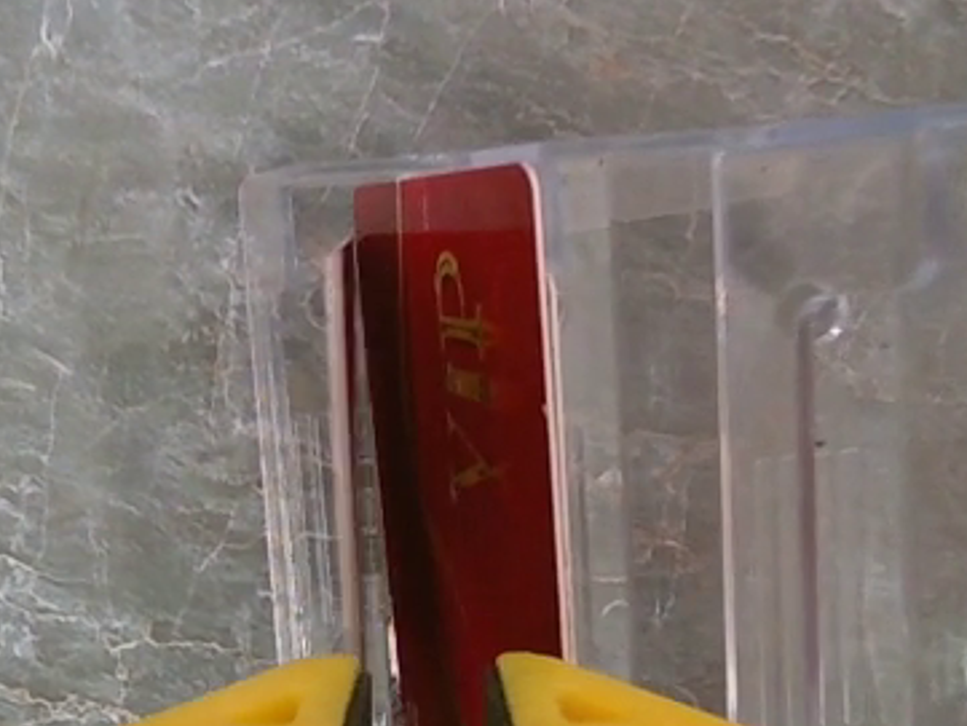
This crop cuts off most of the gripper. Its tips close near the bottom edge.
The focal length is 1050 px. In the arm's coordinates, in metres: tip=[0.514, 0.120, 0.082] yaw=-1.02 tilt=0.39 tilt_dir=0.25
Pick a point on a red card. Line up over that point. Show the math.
Red card: at (459, 451)
Spot straight below the gripper: (390, 552)
Error right in the image ≈ 0.006 m
Error up in the image ≈ 0.016 m
Image right, in the arm's axes = (cos(yaw), sin(yaw)) = (cos(-1.02), sin(-1.02)) = (0.523, -0.852)
Image up, in the arm's axes = (-sin(yaw), cos(yaw)) = (0.852, 0.523)
Move = error right × image right + error up × image up = 0.006 × (0.523, -0.852) + 0.016 × (0.852, 0.523) = (0.017, 0.003) m
Goal = tip + move = (0.514, 0.120) + (0.017, 0.003) = (0.531, 0.123) m
Length of the move = √(0.017² + 0.003²) = 0.017 m
Lined up already (within 0.02 m)? 0.017 < 0.02, so yes
